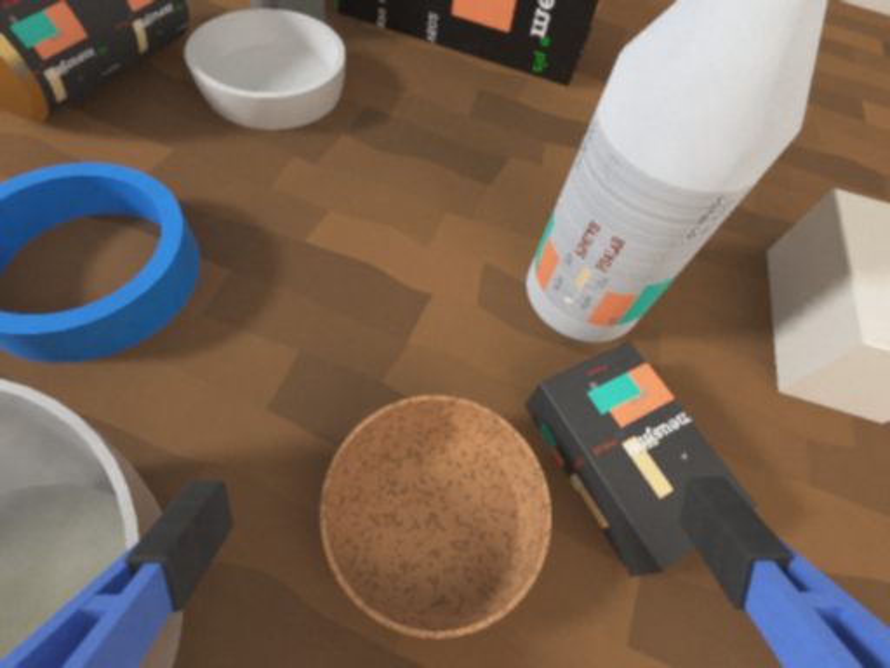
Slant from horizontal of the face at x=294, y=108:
82 degrees
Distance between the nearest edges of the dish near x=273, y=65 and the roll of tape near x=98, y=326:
70 mm
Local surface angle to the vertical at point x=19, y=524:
90 degrees
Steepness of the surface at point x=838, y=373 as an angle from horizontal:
90 degrees
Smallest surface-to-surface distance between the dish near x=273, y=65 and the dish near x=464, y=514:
191 mm
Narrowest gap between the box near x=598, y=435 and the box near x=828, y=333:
70 mm
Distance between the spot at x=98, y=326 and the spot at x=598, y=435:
198 mm
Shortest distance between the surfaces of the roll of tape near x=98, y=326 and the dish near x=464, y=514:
104 mm
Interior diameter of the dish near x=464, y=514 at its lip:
75 mm
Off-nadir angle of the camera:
31 degrees
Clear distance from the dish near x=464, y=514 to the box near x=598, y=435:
18 mm
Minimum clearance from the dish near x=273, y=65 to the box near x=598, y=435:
208 mm
